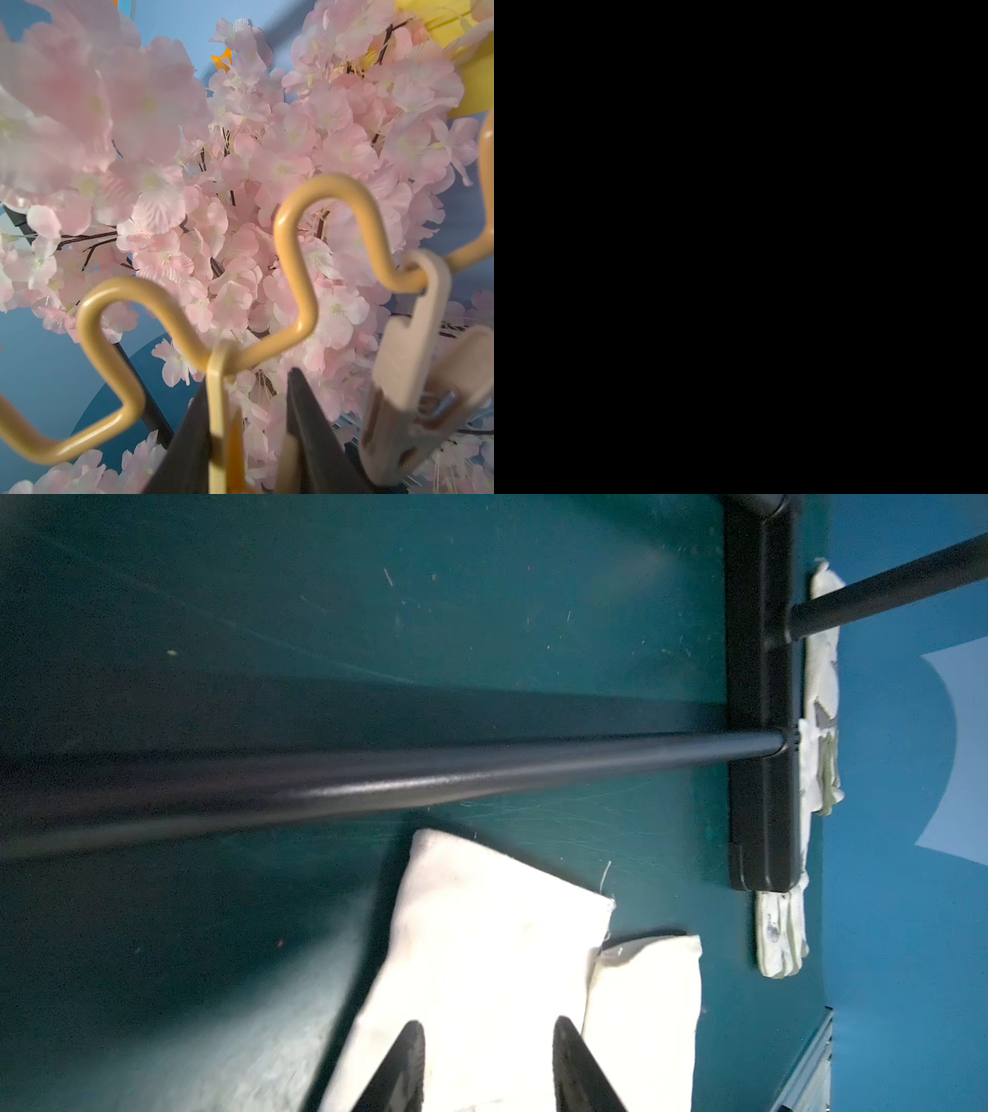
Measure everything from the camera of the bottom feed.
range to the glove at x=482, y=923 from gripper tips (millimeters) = 58
